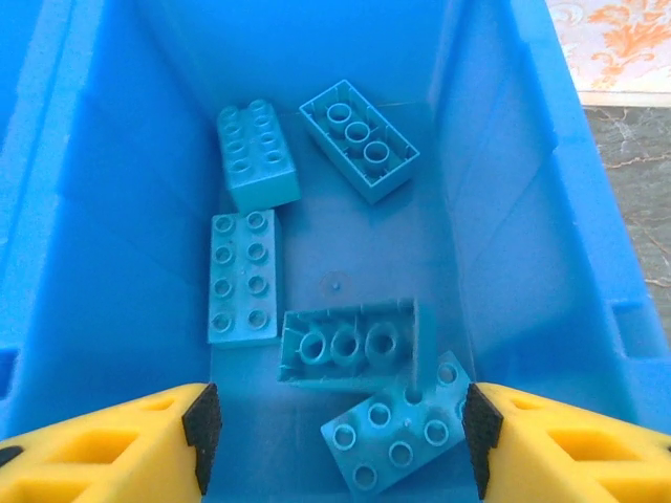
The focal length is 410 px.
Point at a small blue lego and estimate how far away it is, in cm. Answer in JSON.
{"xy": [354, 348], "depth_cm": 16.3}
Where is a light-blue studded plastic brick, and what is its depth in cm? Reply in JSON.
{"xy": [371, 154], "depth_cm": 21.4}
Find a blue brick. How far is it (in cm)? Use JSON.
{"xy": [404, 427], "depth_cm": 16.3}
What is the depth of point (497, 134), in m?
0.143
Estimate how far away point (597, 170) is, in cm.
10.0
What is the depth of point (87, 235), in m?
0.119
